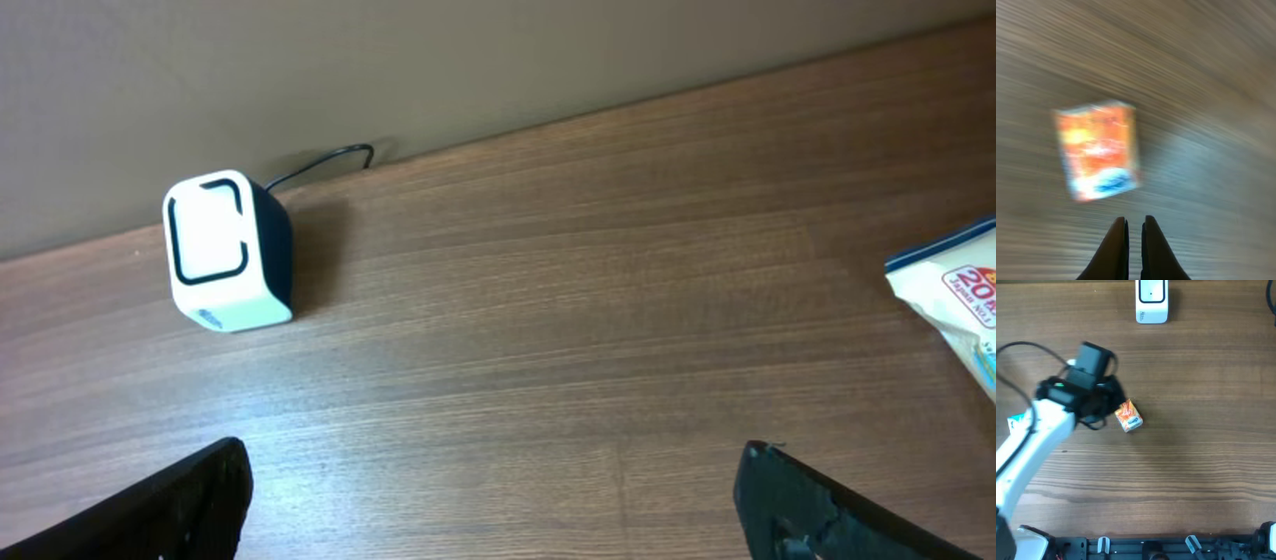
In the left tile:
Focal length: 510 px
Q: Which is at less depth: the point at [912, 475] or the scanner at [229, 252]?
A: point at [912, 475]
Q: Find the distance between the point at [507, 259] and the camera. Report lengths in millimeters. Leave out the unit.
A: 431
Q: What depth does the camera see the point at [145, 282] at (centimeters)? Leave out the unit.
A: 52.4
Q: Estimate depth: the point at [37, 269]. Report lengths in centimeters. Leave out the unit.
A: 57.3
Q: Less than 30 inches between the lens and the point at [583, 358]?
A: yes
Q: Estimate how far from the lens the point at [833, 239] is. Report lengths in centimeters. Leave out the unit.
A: 37.3
